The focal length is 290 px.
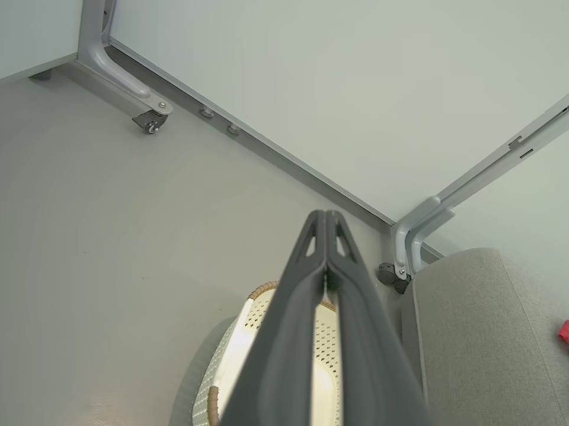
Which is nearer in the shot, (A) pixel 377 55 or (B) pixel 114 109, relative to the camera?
(A) pixel 377 55

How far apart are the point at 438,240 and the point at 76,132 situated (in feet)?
3.362

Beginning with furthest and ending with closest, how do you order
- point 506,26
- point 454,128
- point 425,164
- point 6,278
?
1. point 425,164
2. point 454,128
3. point 506,26
4. point 6,278

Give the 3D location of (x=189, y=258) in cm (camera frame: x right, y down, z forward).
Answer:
(-18.2, 8.9, 59.1)

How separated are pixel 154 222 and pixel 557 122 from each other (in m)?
0.944

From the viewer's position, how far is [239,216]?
0.710 meters

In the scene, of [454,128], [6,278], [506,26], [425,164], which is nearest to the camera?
[6,278]

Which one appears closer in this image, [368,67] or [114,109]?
[368,67]

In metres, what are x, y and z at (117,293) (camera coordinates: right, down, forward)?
(-0.269, 0.130, 0.499)

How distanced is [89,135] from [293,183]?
508mm

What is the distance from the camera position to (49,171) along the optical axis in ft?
1.811

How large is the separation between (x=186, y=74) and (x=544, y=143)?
3.024 ft

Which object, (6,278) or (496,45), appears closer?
(6,278)

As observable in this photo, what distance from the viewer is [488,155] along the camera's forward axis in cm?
70.1

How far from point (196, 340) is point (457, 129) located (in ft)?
2.436

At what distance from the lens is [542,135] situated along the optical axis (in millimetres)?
638

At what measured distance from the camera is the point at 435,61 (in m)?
0.590

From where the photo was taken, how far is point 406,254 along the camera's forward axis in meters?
0.894

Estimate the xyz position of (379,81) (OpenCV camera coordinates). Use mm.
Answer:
(222, -307, 645)

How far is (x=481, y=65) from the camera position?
0.572 metres

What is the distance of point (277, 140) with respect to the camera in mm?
809

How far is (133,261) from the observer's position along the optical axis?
1.767ft

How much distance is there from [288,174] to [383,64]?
409mm
